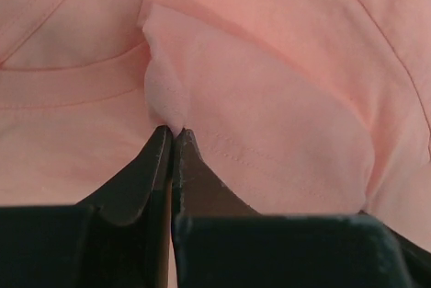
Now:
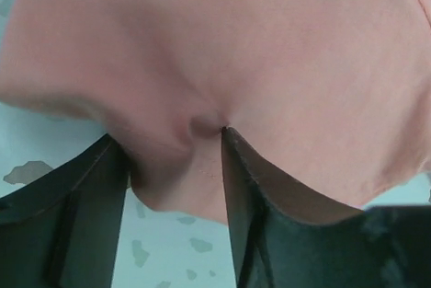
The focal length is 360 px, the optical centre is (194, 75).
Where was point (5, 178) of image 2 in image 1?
out of view
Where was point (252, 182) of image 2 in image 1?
on the gripper
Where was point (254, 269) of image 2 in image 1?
on the gripper
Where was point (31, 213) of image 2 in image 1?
on the gripper
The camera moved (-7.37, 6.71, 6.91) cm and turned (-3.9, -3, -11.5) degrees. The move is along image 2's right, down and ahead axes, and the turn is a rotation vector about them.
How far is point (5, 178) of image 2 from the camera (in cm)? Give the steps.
Same point in image 1: out of view, so can't triangulate
Depth by eye: about 15.1 cm
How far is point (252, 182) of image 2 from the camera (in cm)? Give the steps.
Same point in image 1: it moves with the camera, so can't triangulate
Depth by eye: about 8.8 cm
